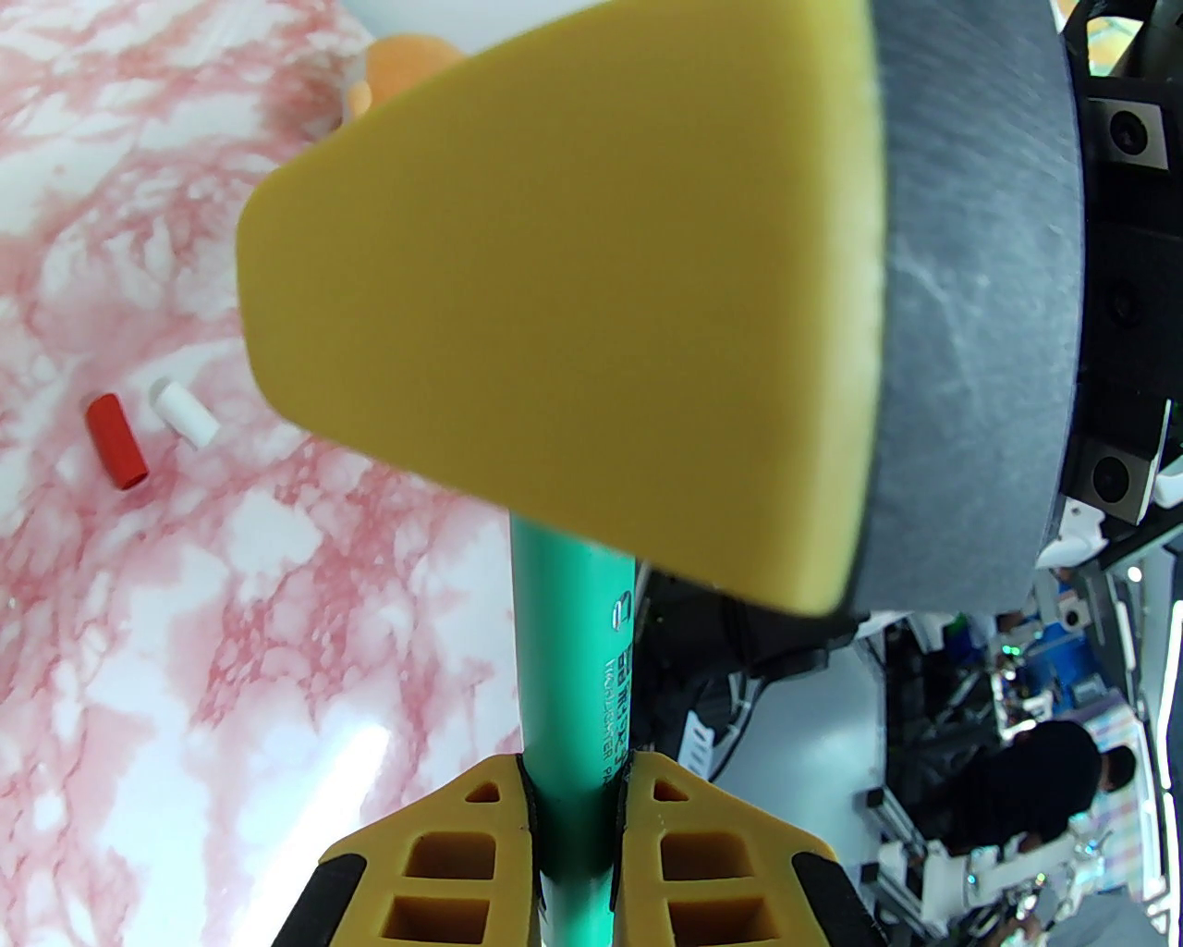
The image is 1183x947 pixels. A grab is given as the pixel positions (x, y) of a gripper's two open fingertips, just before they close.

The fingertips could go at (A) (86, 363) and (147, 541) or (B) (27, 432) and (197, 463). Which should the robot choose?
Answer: A

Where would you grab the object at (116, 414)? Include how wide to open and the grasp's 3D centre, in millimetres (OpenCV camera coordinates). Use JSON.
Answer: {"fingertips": [[79, 464], [150, 432]], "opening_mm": 38, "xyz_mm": [-187, -12, 200]}

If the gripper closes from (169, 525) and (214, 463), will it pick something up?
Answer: No

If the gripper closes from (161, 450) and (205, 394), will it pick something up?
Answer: Yes

